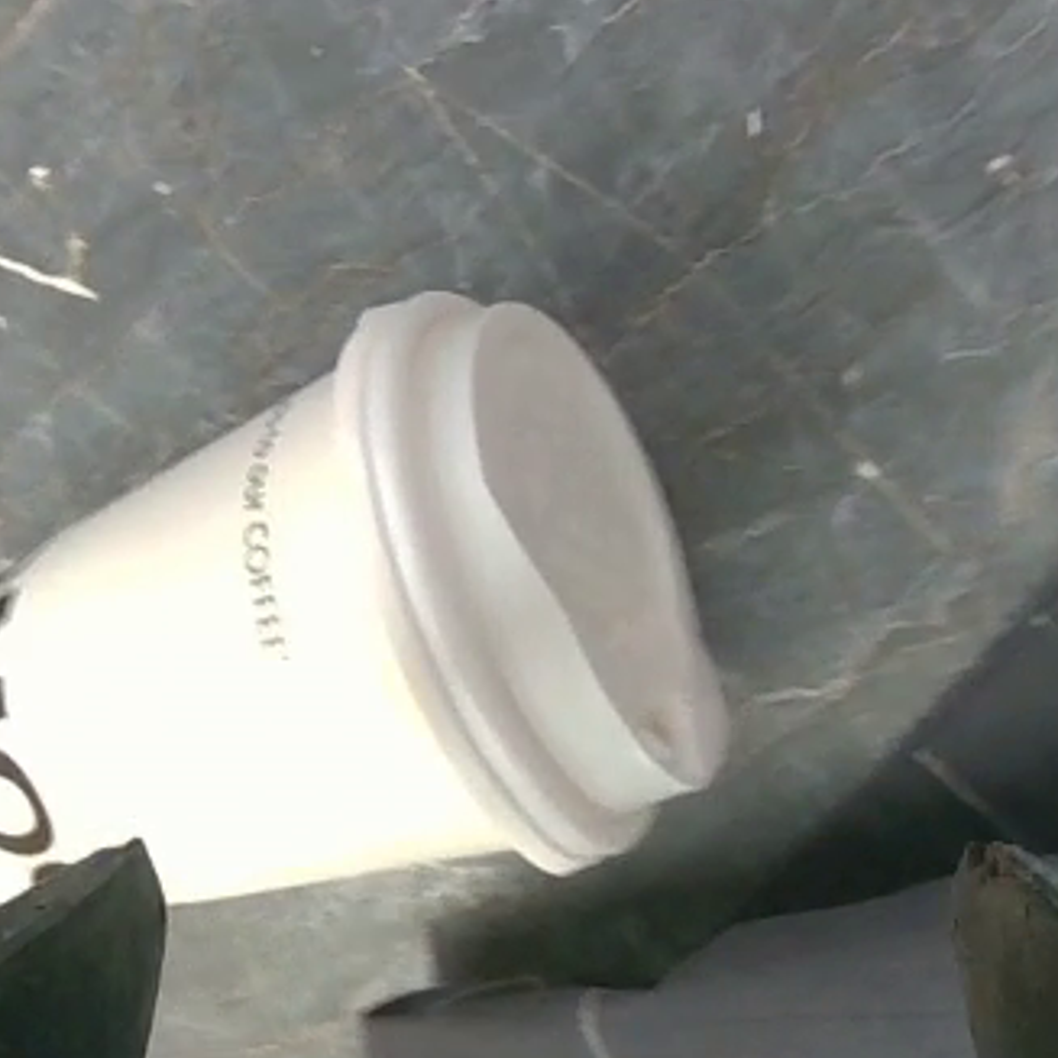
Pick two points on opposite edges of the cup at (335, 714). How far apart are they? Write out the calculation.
Physical size ≈ 7.1 cm
Endpoints: (167, 473), (436, 858)
Size in pixels = sqrt((436 - 167)^2 + (858 - 473)^2) = 470 px
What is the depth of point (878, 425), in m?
0.24
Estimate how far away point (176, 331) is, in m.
0.27
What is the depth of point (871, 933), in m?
0.23
